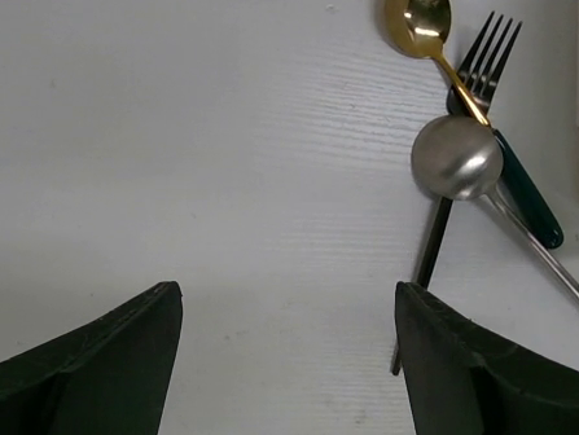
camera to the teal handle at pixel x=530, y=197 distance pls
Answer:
roughly 30.0 cm
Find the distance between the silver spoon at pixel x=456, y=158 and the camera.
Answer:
roughly 28.7 cm
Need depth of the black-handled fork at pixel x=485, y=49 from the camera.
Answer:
roughly 29.3 cm
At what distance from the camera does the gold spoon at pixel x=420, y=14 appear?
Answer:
roughly 27.3 cm
